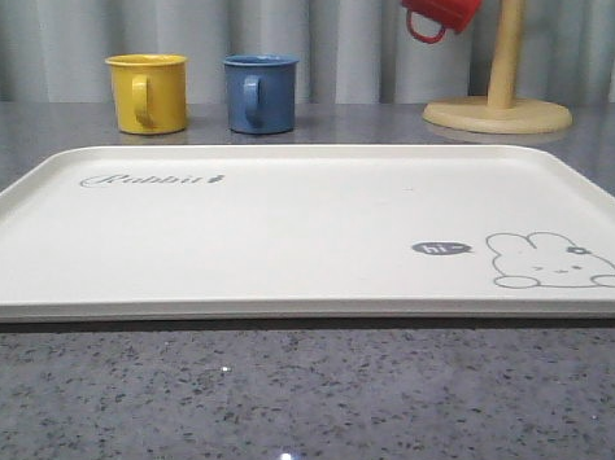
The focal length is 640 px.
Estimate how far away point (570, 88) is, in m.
0.823
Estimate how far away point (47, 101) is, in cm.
83.5
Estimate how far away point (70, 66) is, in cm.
76.0
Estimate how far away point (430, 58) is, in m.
0.761
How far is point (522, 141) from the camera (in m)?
0.620
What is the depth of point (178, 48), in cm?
74.7
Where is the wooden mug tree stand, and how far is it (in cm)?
(502, 112), 66.6 cm
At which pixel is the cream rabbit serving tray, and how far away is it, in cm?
(601, 250), 34.7 cm
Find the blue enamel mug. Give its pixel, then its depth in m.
(262, 91), 0.597 m
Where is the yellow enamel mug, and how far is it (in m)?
(151, 90), 0.591 m
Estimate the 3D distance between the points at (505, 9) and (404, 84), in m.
0.174
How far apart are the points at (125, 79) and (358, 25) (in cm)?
29.1
